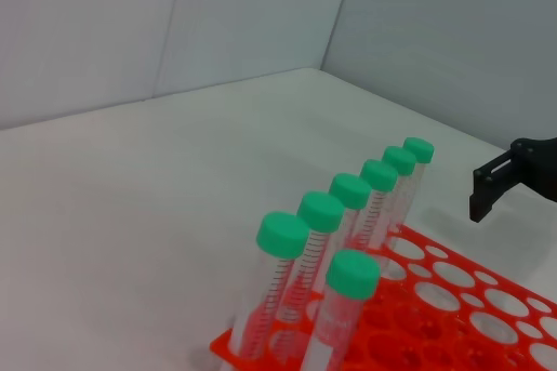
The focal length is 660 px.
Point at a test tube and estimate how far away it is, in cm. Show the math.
Pixel: (354, 272)
Opposite edges: (317, 316), (356, 327)
Span in the image = √((356 - 317)² + (327 - 316)²) = 41 px
Real span ≈ 1.6 cm
Depth = focal length × real span / span in the image = 660 × 1.6 / 41 = 25.8 cm
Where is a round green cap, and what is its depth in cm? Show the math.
Pixel: (320, 209)
Opposite edges: (299, 205), (340, 218)
Span in the image = √((340 - 299)² + (218 - 205)²) = 43 px
Real span ≈ 2.0 cm
Depth = focal length × real span / span in the image = 660 × 2.0 / 43 = 30.7 cm
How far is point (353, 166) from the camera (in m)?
0.689
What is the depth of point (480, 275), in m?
0.457
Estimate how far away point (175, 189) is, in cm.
51.4
